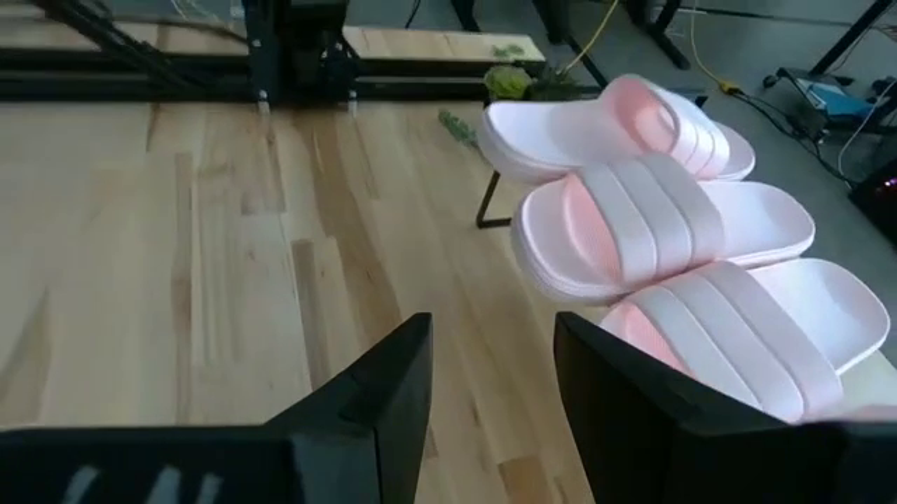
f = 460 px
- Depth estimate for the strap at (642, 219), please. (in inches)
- 11.1 in
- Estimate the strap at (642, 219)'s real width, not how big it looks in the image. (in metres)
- 0.091 m
